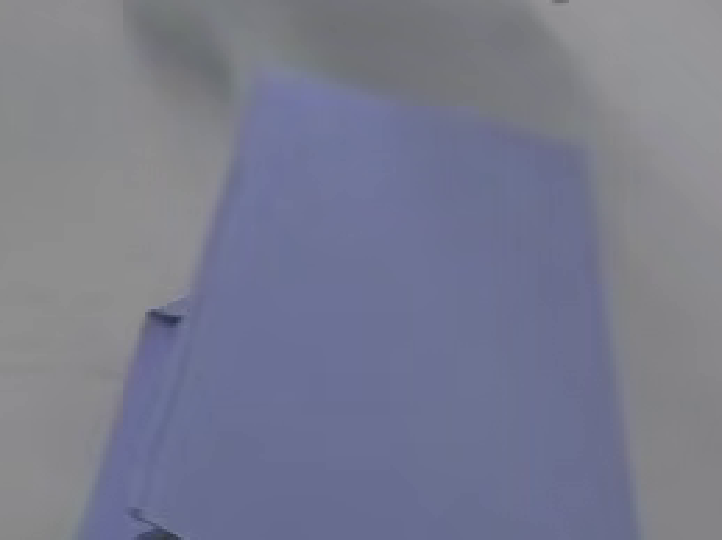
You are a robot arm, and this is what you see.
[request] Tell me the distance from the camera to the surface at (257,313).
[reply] 118 mm
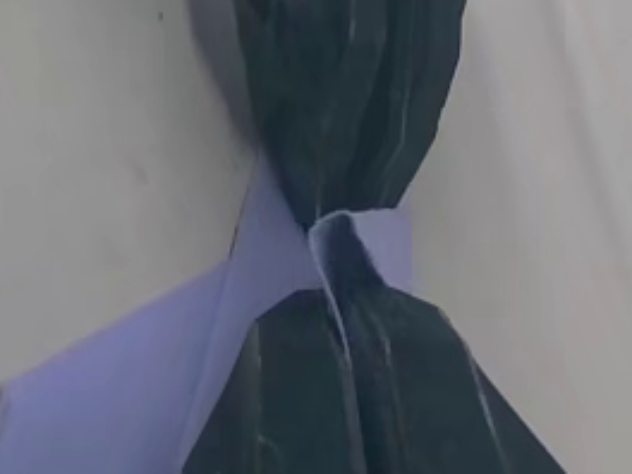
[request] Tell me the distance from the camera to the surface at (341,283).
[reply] 100 mm
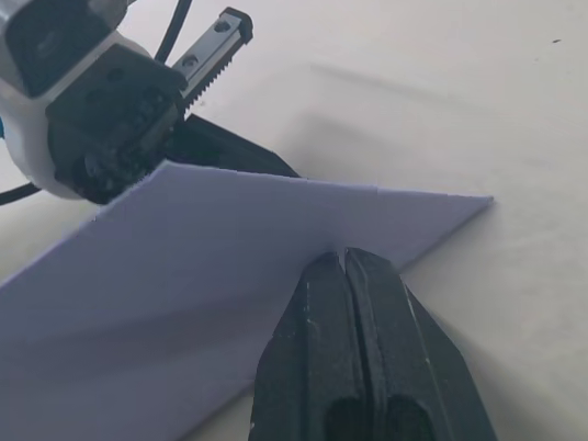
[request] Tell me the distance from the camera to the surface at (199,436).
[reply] 117 mm
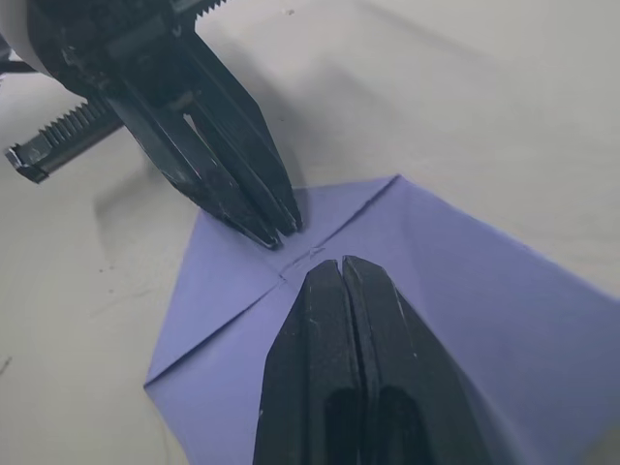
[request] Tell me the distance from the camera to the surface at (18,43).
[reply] 115 mm
